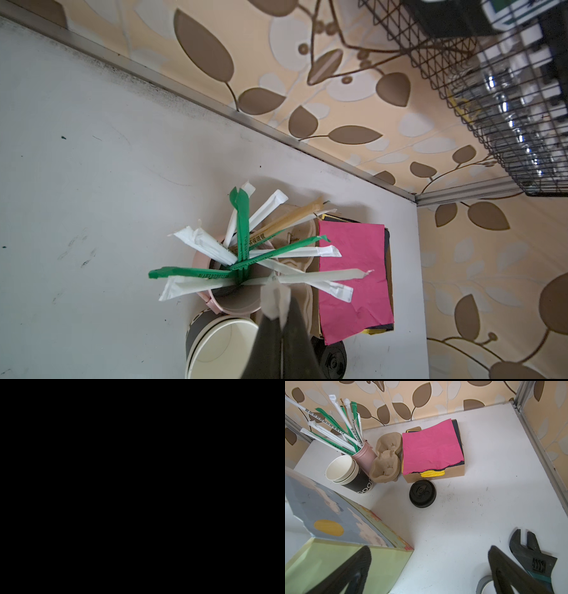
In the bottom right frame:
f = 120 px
wrist-cam TCP alignment to the wrench located at (527,554) = 218 millimetres to the right, then 160 millimetres down.
measured fingertip distance to the pink straw holder located at (364,454) = 419 millimetres.
L/R offset from the jaws to the standing paper bag located at (329,510) = 138 millimetres to the left.
the loose black lid located at (422,493) left-right relation to gripper = Left.
